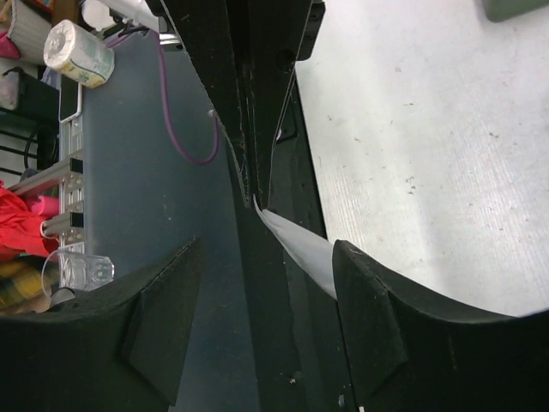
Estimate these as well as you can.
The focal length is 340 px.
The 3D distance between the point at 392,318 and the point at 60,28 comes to 0.83m.
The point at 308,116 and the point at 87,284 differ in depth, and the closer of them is the point at 308,116.
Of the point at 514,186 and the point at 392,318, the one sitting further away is the point at 514,186.
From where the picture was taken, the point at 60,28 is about 0.67m away.
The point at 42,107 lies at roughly 1.92m from the camera.
